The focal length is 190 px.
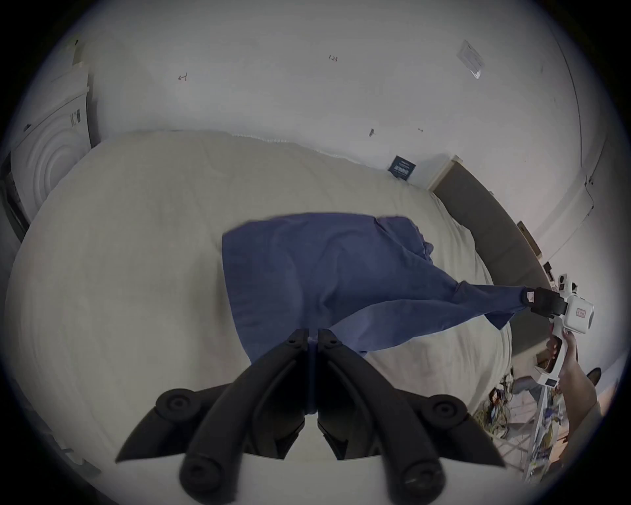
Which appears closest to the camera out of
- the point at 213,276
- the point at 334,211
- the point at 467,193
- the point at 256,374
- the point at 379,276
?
the point at 256,374

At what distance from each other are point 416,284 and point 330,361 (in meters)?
0.421

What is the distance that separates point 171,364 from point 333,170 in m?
0.770

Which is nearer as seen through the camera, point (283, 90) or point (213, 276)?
point (213, 276)

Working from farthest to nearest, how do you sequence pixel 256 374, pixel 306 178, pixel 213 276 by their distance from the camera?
pixel 306 178
pixel 213 276
pixel 256 374

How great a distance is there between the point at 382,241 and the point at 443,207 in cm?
74.7

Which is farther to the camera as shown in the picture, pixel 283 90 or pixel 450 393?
pixel 283 90

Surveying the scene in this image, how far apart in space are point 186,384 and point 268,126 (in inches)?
37.70

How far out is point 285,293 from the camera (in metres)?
0.306

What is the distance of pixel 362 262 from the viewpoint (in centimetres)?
41.8

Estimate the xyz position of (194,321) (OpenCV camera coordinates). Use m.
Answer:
(-0.188, 0.105, 0.236)

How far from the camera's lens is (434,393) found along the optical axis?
0.937 ft

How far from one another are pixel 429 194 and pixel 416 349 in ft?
3.242

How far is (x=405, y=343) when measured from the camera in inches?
13.58

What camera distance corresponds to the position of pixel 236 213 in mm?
393

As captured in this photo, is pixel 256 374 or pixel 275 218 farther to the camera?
pixel 275 218

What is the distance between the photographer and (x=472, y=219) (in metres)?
0.773

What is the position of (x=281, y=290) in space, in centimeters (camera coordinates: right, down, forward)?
(-5.8, 6.2, 30.7)

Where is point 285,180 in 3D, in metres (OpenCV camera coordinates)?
(-0.093, -0.224, 0.539)

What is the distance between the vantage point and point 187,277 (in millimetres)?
270

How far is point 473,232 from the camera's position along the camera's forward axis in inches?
29.99

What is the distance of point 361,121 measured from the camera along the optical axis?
2.521 feet

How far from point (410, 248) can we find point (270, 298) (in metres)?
0.422
